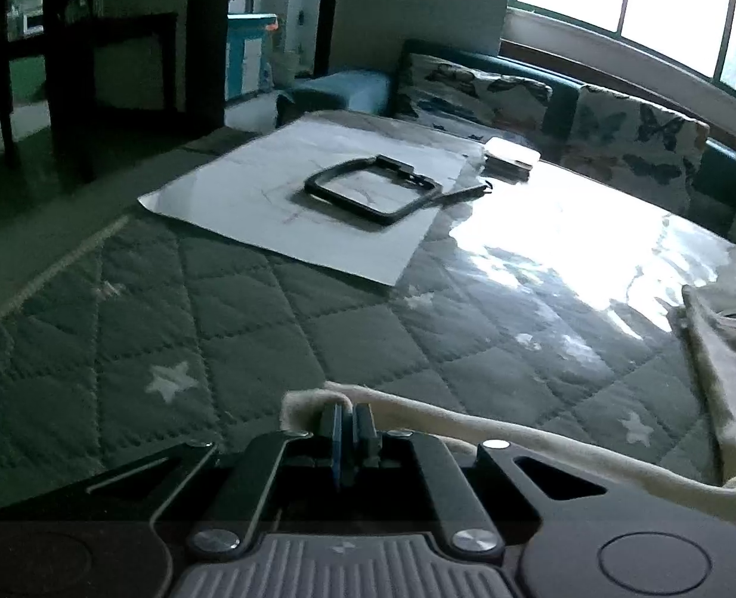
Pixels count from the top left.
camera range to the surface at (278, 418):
18.6 cm
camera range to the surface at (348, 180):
39.1 cm
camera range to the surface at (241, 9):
322.9 cm
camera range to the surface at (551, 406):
21.1 cm
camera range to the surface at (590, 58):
199.8 cm
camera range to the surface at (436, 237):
33.2 cm
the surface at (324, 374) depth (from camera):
21.0 cm
